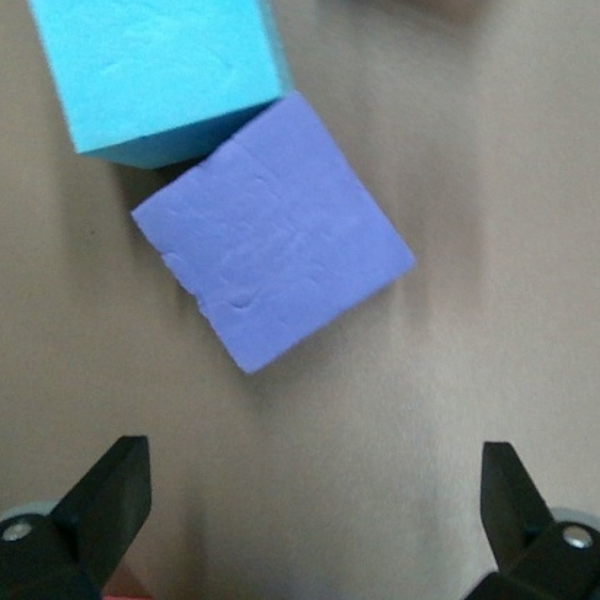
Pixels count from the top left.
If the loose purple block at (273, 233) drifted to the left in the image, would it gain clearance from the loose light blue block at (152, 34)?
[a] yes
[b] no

b

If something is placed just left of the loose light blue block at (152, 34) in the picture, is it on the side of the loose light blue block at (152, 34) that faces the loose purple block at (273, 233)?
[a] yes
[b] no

b

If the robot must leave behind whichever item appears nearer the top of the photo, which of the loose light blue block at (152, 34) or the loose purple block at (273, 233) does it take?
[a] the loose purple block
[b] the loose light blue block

a

